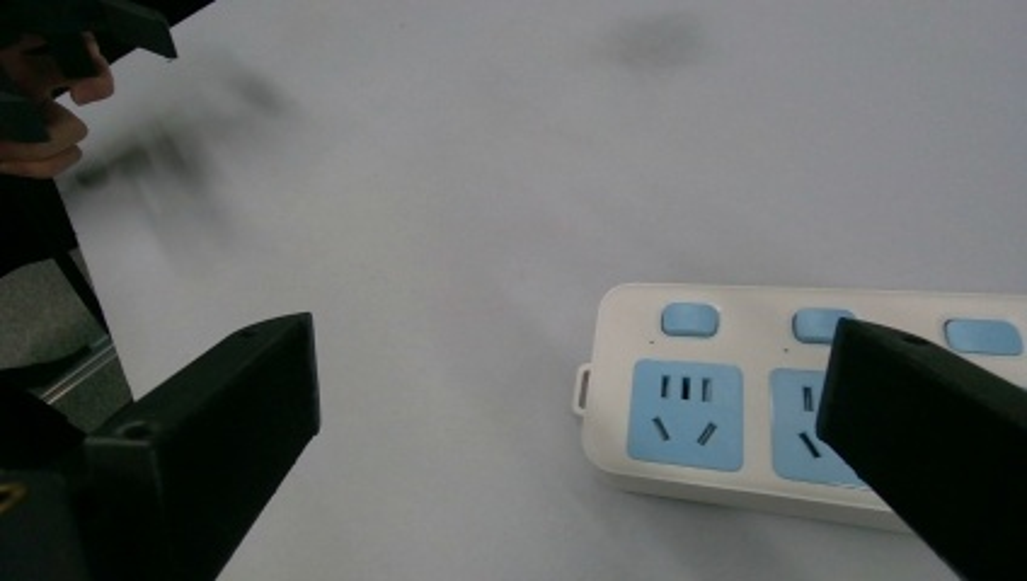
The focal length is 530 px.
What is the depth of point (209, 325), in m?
0.28
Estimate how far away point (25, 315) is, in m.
1.41
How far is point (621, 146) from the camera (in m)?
0.27
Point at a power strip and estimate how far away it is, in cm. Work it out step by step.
Pixel: (696, 388)
Endpoints: (795, 513), (804, 288)
Apparent span = √((804 - 795)² + (513 - 288)²) = 225 px
Physical span ≈ 7.1 cm
Depth = focal length × physical span / apparent span = 530 × 7.1 / 225 = 16.7 cm
